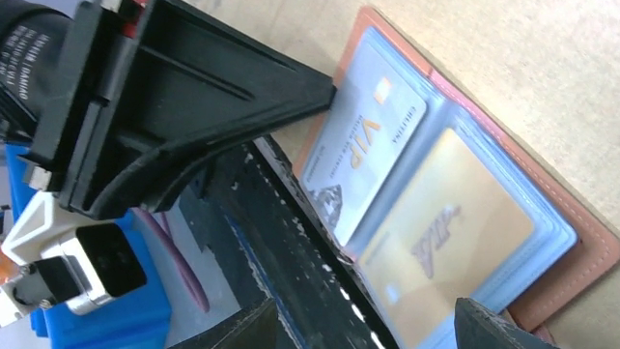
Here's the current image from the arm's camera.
Along the gripper's pointing direction, how far is the fingertip plane from the gold card at pixel x=456, y=226?
Approximately 34 millimeters.

if the hand moves 200 millimeters straight ahead, does it still fall short of the pale blue-grey VIP card at pixel x=380, y=107
Write 1 for yes and 0 for no.
0

Looking at the image, how far left or right of the fingertips is the pale blue-grey VIP card at pixel x=380, y=107?
Right: 7 millimeters.

Before grasping the gold card at pixel x=456, y=226, does the gripper need to go left? Write 1 for yes and 0 for no.
0

